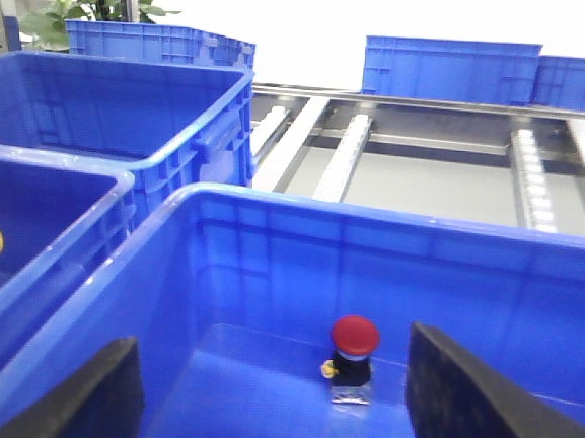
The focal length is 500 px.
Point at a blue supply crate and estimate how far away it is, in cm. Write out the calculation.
Pixel: (470, 71)
Endpoints: (365, 63), (535, 76)
Span in the image = √((535 − 365)² + (76 − 63)²) = 170 px
Real span ≈ 36.0 cm
Distance = focal length × real span ÷ span in the image = 500 × 36.0 ÷ 170 = 105.9 cm
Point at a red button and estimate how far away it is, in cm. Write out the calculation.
Pixel: (355, 334)
Endpoints: (332, 335), (379, 335)
Span in the image = 379 − 332 = 47 px
Real span ≈ 3.7 cm
Distance = focal length × real span ÷ span in the image = 500 × 3.7 ÷ 47 = 39.4 cm
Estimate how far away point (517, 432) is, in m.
0.07
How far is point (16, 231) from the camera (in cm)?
52.8
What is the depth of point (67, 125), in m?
0.82
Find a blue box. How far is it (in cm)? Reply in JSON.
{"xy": [563, 83], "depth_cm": 124.0}
